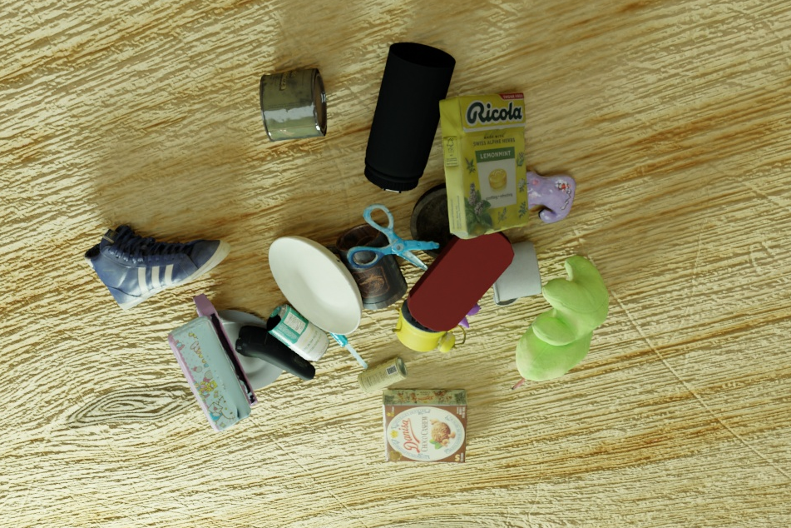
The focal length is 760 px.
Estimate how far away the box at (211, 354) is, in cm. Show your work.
Opposite edges: (194, 299), (250, 412)
True span across the view ≈ 20.7 cm
Span in pixels = √((250 − 194)² + (412 − 299)²) = 126 px
Depth = focal length × true span / span in pixels = 760 × 20.7 / 126 = 124.9 cm
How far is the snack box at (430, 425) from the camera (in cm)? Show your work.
Opposite edges: (383, 424), (467, 424)
True span across the view ≈ 14.7 cm
Span in pixels = 467 − 383 = 84 px
Depth = focal length × true span / span in pixels = 760 × 14.7 / 84 = 133.0 cm
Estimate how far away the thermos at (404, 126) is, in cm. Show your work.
Opposite edges: (425, 45), (391, 191)
True span across the view ≈ 20.0 cm
Span in pixels = √((425 − 391)² + (191 − 45)²) = 150 px
Depth = focal length × true span / span in pixels = 760 × 20.0 / 150 = 101.3 cm
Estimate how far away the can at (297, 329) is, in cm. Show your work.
Opposite edges: (271, 313), (324, 353)
True span across the view ≈ 11.0 cm
Span in pixels = √((324 − 271)² + (353 − 313)²) = 66 px
Depth = focal length × true span / span in pixels = 760 × 11.0 / 66 = 126.7 cm
